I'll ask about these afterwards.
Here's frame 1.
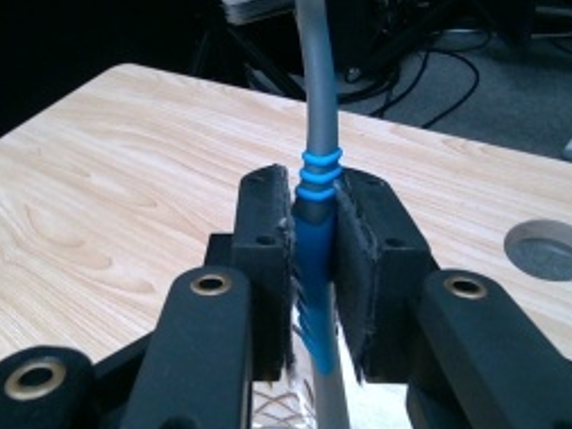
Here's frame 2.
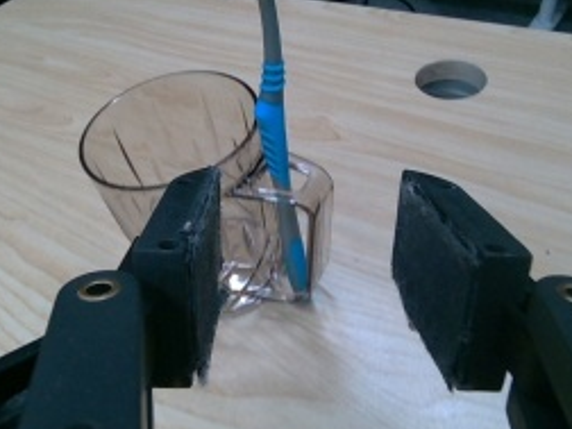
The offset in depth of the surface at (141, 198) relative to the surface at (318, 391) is -3.8 cm.
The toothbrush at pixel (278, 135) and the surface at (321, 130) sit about 16.5 cm from each other.
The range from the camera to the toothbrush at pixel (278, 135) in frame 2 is 18.2 cm.
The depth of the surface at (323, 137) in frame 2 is 33.7 cm.
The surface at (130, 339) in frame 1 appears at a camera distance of 31.4 cm.
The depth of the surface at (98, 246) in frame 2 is 29.9 cm.
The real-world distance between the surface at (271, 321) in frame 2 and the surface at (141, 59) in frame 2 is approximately 30.1 cm.
